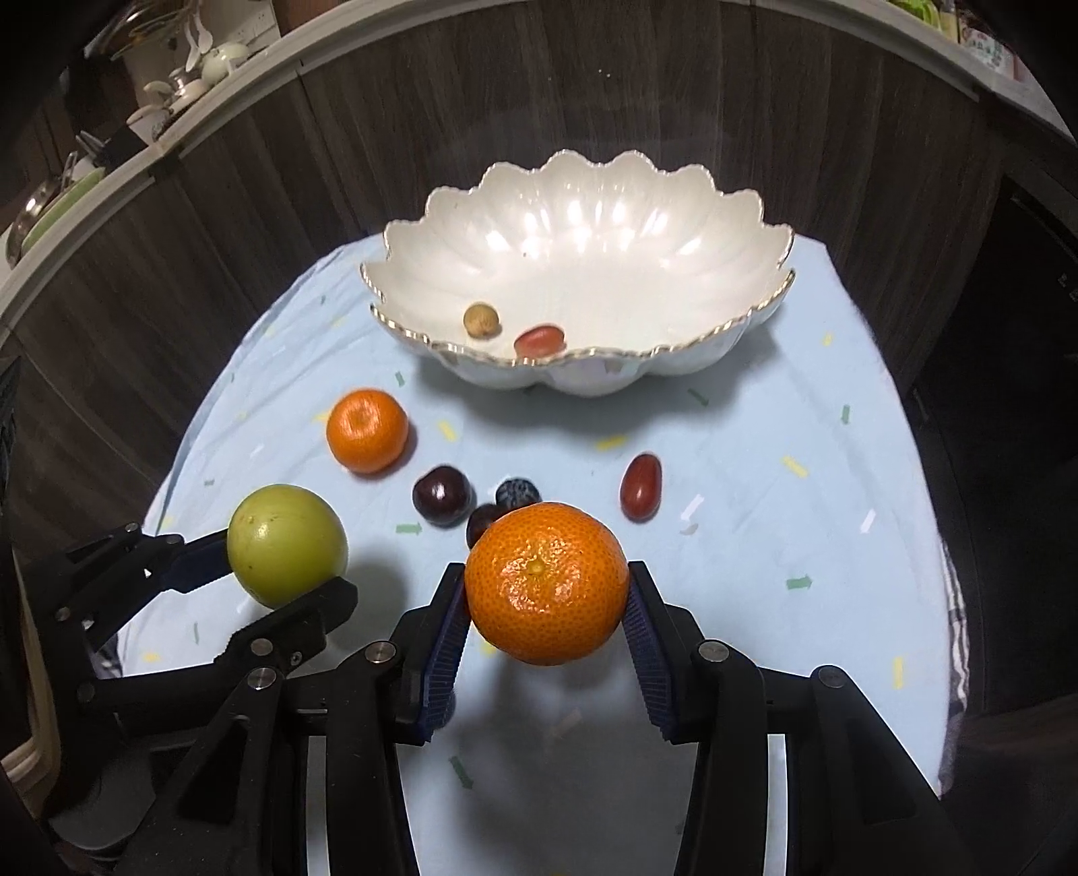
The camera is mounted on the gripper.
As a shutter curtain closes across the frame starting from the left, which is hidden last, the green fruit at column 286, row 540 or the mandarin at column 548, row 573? The mandarin.
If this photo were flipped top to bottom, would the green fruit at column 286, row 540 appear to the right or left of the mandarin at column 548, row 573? Left.
